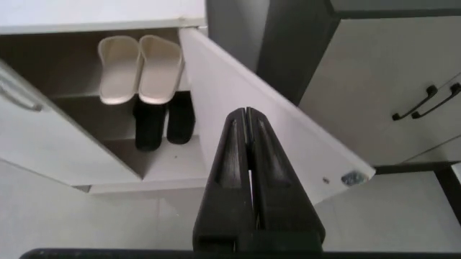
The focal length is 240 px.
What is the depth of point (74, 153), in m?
0.621
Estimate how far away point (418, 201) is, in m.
1.054
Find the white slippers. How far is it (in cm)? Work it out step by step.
Pixel: (159, 72)
Endpoints: (103, 69), (181, 69)
Size in pixels = 181 - 103 = 78 px
Physical size ≈ 17.4 cm
Distance = focal length · physical size / size in pixels = 240 · 17.4 / 78 = 53.5 cm
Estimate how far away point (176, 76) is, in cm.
51.3
